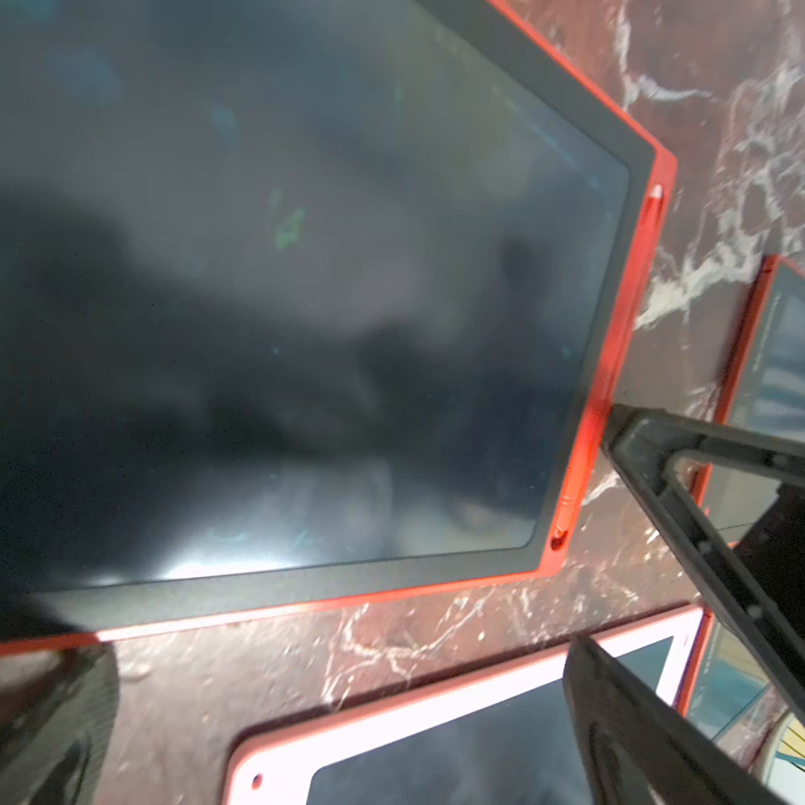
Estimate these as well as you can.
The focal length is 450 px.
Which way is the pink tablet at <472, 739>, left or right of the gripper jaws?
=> right
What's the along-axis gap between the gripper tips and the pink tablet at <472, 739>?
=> 1.3 inches
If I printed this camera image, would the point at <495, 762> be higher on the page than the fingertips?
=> no
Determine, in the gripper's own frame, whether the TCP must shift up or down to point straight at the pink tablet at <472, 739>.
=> down
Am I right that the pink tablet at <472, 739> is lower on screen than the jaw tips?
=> yes
